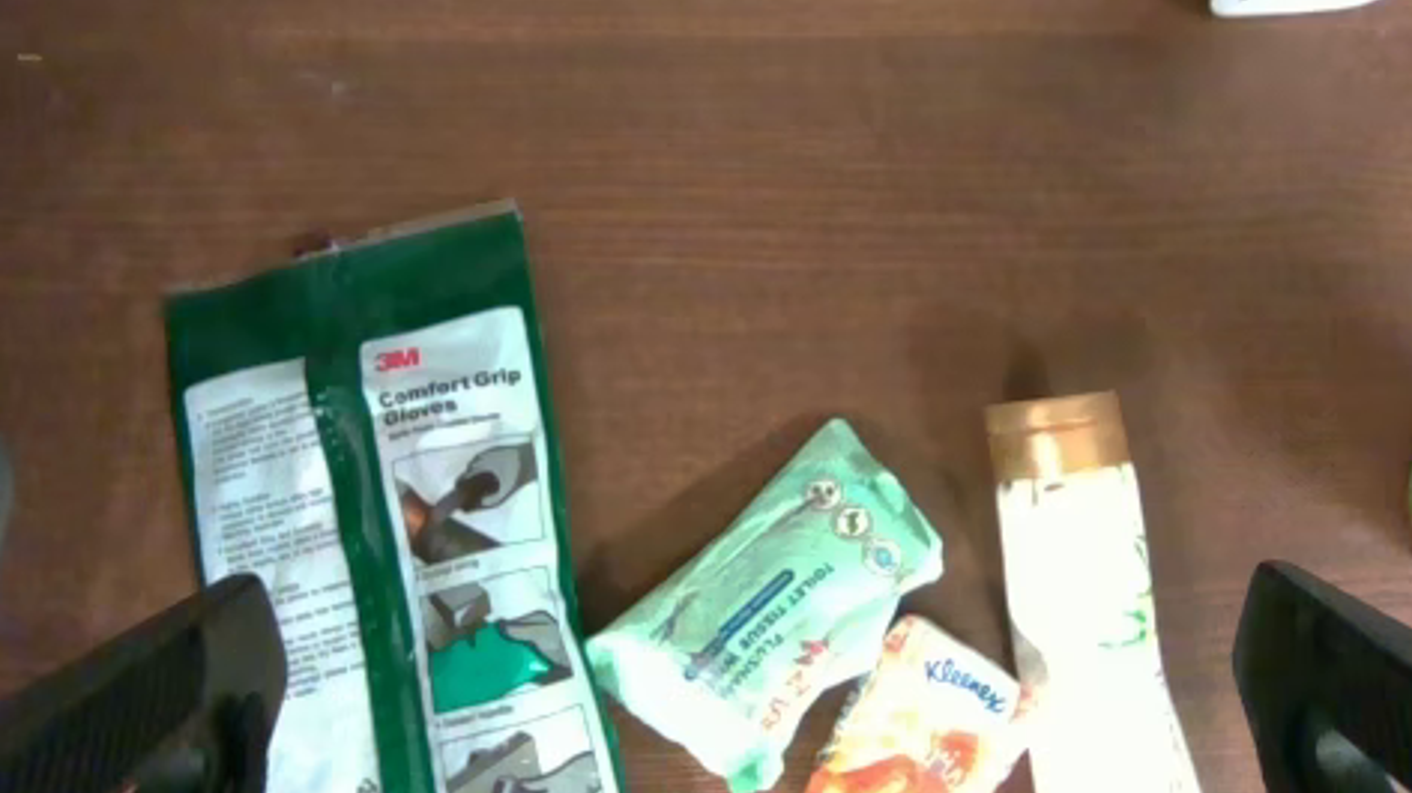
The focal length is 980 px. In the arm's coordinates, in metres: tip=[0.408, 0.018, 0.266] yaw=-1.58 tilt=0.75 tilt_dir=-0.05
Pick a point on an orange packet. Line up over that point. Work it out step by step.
Orange packet: at (925, 746)
Where the gripper would land: (729, 588)
Gap right in the picture ≈ 0.067 m
Gap up in the picture ≈ -0.050 m
Picture right, in the arm's axes = (cos(yaw), sin(yaw)) = (cos(-1.58), sin(-1.58)) = (-0.009, -1.000)
Picture up, in the arm's axes = (-sin(yaw), cos(yaw)) = (1.000, -0.009)
Move = gap right * picture right + gap up * picture up = 0.067 * (-0.009, -1.000) + (-0.050) * (1.000, -0.009) = (-0.051, -0.067) m
Target = tip + move = (0.408, 0.018) + (-0.051, -0.067) = (0.357, -0.049) m
Length of the move = sqrt((-0.051)^2 + (-0.067)^2) = 0.084 m
Lined up already (within 0.02 m)? 0.084 >= 0.02, so no
